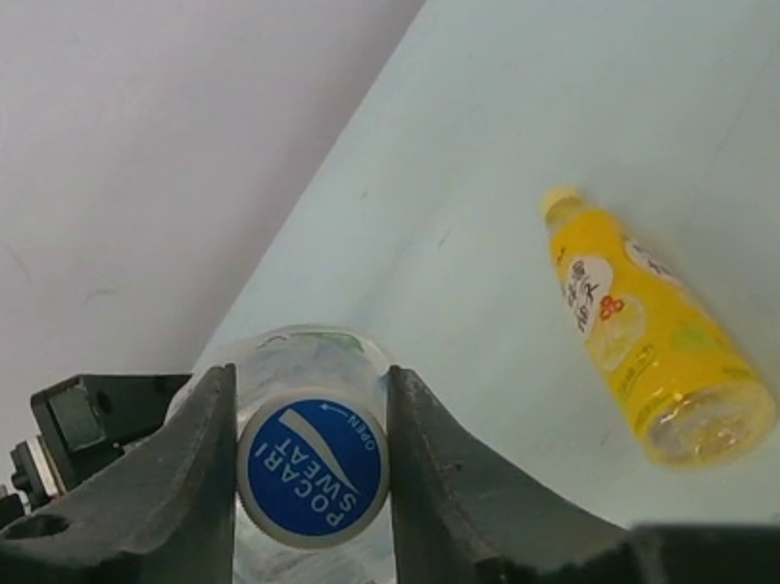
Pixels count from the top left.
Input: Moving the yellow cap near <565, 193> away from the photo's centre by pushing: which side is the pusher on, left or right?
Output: left
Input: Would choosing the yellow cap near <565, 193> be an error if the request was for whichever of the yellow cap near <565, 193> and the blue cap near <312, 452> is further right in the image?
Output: no
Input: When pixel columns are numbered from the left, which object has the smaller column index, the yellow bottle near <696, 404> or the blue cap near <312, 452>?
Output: the blue cap
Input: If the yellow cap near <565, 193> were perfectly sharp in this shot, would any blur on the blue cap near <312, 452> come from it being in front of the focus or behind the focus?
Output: in front of the focus
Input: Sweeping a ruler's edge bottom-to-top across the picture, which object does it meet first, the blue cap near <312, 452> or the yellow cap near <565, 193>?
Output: the blue cap
